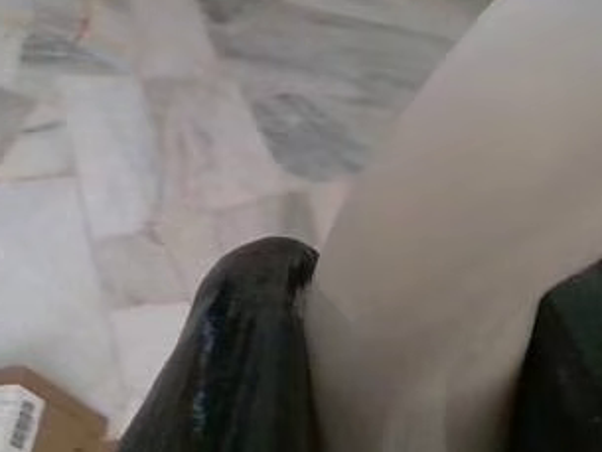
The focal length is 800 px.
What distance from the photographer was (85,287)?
0.958m

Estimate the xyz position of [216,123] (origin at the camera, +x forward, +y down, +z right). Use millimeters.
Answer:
(1240, -161, -134)

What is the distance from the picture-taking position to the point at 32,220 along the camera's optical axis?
1.005m

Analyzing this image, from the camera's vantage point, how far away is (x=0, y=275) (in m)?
0.937

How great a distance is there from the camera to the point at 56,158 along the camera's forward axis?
3.593 feet

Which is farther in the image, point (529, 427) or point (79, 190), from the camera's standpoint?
point (79, 190)

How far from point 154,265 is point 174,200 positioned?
12.5 centimetres

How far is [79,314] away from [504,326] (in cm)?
91.2

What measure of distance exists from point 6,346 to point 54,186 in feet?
0.856

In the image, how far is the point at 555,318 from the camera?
0.067 m

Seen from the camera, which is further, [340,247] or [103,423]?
[103,423]

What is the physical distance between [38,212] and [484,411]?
3.325 feet

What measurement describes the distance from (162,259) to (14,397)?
303 millimetres

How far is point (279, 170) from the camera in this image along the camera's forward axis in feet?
3.944

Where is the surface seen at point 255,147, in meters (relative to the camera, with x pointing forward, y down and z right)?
(1.228, -0.123, -0.071)

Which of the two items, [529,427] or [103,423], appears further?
[103,423]

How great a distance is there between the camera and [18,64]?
121.7 centimetres

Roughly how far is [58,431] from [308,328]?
2.541 feet

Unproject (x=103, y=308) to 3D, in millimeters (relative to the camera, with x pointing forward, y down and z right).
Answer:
(943, 99, -237)

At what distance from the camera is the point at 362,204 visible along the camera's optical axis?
0.219 feet

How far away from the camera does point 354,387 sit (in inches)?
2.74
